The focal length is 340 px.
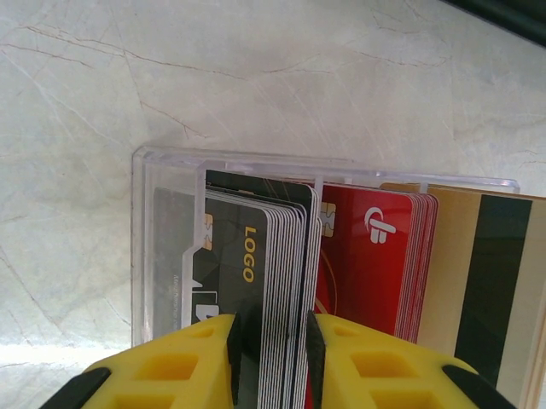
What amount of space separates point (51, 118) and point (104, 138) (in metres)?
0.017

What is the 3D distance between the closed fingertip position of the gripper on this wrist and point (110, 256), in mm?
73

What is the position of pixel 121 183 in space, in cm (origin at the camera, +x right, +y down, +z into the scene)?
(-5.5, -0.8, 12.5)

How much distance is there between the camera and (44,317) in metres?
0.124

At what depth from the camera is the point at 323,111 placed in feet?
0.486

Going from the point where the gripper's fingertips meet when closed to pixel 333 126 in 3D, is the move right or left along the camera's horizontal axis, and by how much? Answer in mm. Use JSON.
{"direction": "right", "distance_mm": 28}

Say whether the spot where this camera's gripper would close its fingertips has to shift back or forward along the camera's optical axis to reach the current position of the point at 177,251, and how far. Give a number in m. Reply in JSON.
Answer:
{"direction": "forward", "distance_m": 0.042}

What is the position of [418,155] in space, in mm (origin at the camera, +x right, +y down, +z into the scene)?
(76, -26, 171)

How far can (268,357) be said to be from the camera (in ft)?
0.270

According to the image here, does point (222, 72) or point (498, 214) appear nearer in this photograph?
point (498, 214)

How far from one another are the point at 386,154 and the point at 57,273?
0.493 ft

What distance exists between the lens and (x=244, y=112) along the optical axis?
136mm

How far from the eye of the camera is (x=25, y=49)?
0.108m

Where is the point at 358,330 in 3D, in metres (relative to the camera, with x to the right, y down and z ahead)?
(0.021, 0.029, 0.078)

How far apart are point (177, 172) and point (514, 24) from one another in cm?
18.6

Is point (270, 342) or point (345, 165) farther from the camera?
point (345, 165)

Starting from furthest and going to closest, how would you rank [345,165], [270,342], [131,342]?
[345,165] → [131,342] → [270,342]

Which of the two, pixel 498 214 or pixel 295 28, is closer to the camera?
pixel 498 214

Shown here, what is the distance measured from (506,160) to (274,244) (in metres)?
0.184

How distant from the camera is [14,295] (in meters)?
0.119

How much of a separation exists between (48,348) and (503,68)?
254 millimetres

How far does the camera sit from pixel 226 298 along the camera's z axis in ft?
0.283

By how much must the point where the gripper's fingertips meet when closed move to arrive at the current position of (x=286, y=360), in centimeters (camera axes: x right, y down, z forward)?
(0.3, 0.4, -1.0)

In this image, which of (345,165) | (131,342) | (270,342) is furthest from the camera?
(345,165)

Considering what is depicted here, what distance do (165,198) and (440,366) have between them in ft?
0.345

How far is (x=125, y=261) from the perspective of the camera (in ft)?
0.427

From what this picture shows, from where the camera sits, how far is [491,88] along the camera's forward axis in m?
0.180
